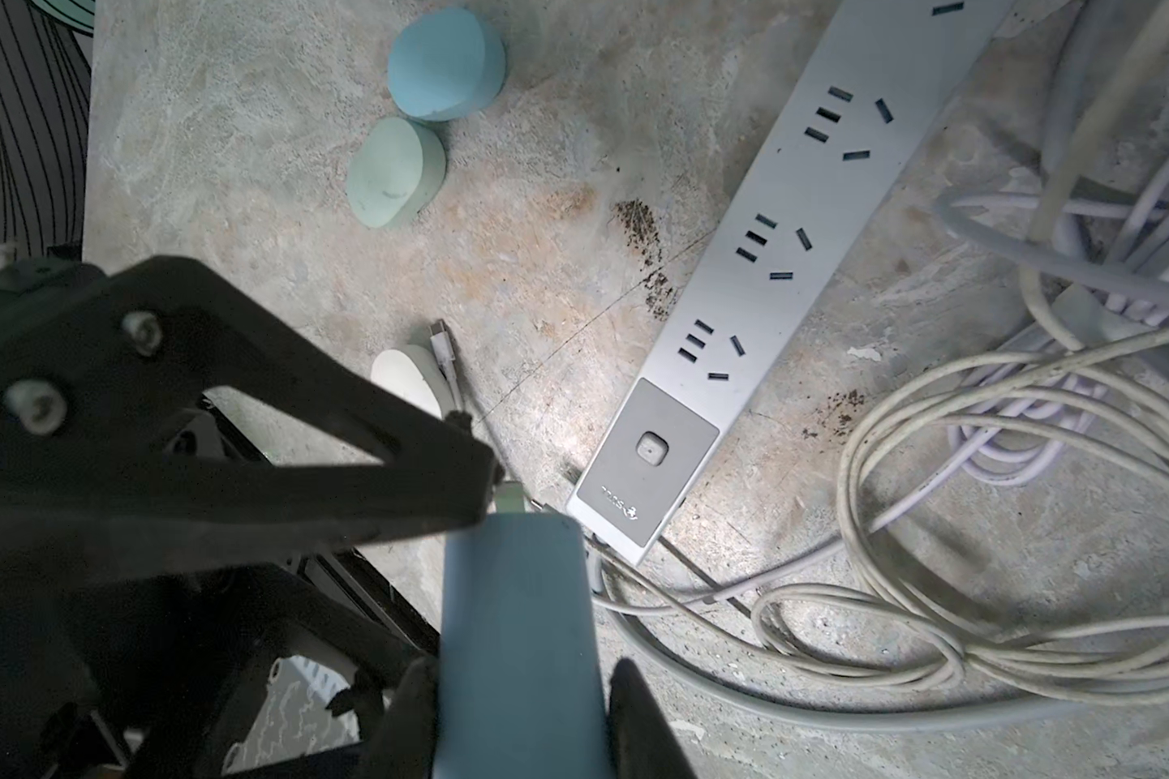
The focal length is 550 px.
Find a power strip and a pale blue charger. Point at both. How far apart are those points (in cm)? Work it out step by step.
Power strip: pixel (841, 176), depth ≈ 18.3 cm
Pale blue charger: pixel (517, 588), depth ≈ 9.2 cm
Offset in the image plane ≈ 14.6 cm
Depth offset = 18.3 − 9.2 = 9.1 cm
Straight-line distance = √(offset in the image plane² + depth offset²) = √(14.6² + 9.1²) = 17.2 cm
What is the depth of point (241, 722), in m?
0.12
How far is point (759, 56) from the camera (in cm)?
21.3
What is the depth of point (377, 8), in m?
0.30
